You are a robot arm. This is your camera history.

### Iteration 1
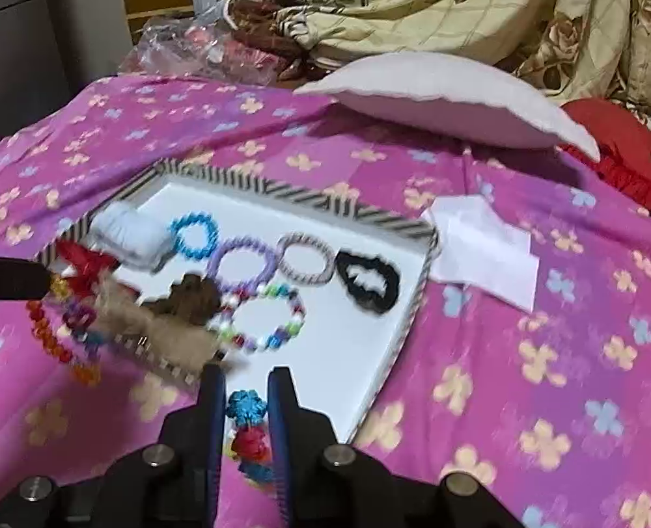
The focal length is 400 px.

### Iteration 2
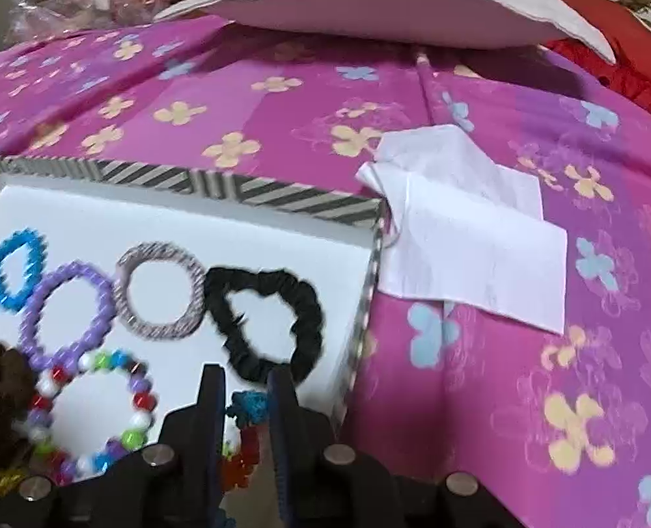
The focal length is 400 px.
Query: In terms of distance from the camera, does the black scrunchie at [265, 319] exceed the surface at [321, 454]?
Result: Yes.
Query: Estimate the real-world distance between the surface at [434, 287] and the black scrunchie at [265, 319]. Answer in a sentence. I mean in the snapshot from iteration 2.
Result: The surface at [434, 287] and the black scrunchie at [265, 319] are 3.4 inches apart.
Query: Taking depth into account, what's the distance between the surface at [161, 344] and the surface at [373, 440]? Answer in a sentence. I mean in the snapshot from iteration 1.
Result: The distance of the surface at [161, 344] from the surface at [373, 440] is about 6.2 inches.
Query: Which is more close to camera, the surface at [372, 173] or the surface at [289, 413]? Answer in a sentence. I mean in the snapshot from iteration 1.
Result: In the depth comparison of the surface at [372, 173] and the surface at [289, 413], the closer one is the surface at [289, 413].
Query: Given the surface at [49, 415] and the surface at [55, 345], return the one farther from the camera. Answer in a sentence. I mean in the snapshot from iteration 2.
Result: Comparing the surface at [55, 345] and the surface at [49, 415], the more distant object is the surface at [55, 345].
